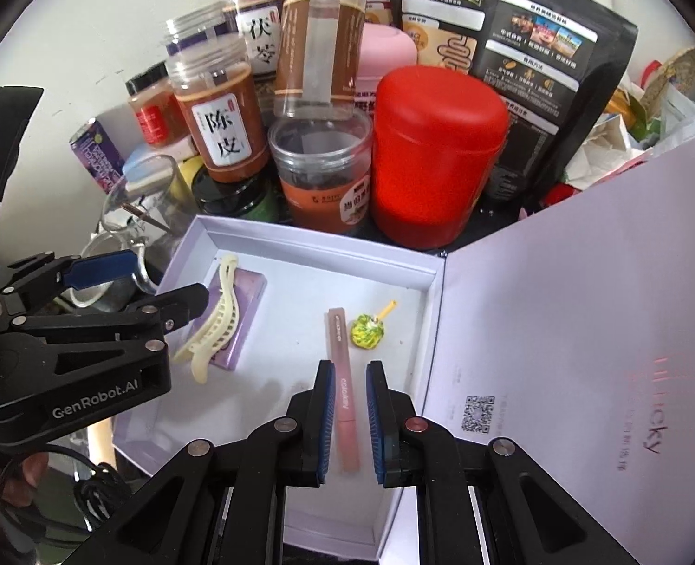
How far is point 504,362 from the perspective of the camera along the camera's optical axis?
12.1 centimetres

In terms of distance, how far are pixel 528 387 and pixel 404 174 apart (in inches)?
6.44

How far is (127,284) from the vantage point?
24.3cm

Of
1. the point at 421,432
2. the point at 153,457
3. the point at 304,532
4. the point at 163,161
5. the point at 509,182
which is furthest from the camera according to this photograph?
the point at 509,182

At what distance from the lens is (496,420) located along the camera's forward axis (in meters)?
0.109

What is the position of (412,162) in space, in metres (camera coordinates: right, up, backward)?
(0.045, 0.085, -0.185)

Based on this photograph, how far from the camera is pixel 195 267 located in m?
0.245

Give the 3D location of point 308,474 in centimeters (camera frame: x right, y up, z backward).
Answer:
(-1.0, -4.9, -6.2)

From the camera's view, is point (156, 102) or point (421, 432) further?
point (156, 102)

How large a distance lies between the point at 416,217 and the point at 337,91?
0.401 feet

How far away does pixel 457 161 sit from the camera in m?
0.171

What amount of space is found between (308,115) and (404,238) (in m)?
0.143

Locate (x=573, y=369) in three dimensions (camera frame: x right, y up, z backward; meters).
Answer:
(0.092, -0.035, -0.086)

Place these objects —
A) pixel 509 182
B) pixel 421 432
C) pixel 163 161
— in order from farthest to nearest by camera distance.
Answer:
pixel 509 182 → pixel 163 161 → pixel 421 432

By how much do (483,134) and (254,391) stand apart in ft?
0.838

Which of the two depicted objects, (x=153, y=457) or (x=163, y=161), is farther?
(x=163, y=161)

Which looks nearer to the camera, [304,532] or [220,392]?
[304,532]

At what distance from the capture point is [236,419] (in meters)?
0.207

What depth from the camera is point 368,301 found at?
24.9 centimetres

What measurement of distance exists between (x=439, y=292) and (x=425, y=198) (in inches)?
2.93

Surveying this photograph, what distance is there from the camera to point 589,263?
9.6cm

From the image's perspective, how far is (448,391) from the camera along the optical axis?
0.147 meters

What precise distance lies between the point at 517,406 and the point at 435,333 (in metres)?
0.083
